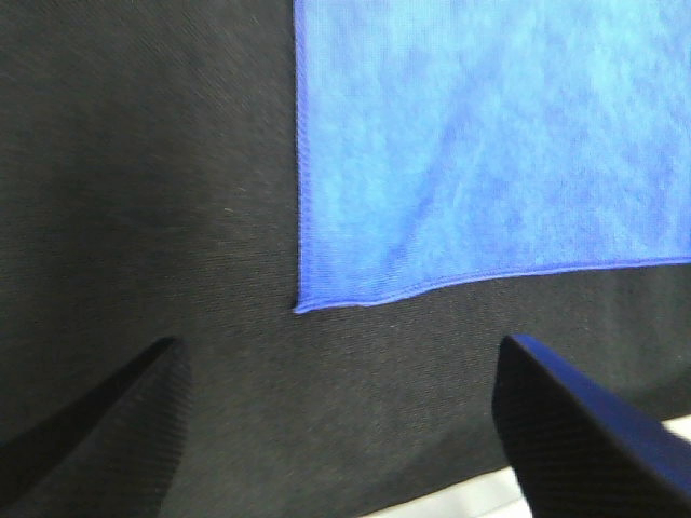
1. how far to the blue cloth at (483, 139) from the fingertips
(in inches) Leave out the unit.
8.3
